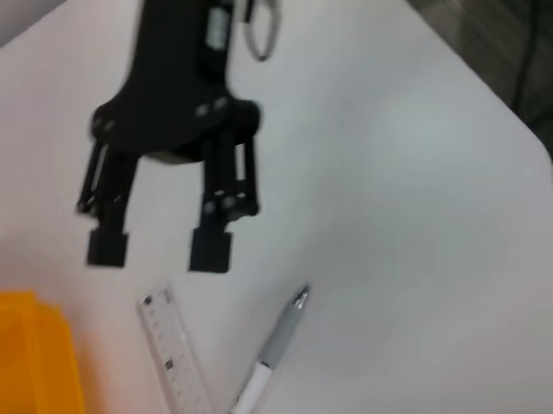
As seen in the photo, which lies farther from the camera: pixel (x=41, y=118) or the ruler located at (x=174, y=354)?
Pixel (x=41, y=118).
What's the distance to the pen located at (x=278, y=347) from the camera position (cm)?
Approx. 32.1 centimeters.
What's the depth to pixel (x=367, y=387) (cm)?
Approx. 30.5 centimeters.
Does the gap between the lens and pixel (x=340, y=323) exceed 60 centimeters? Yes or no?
No.
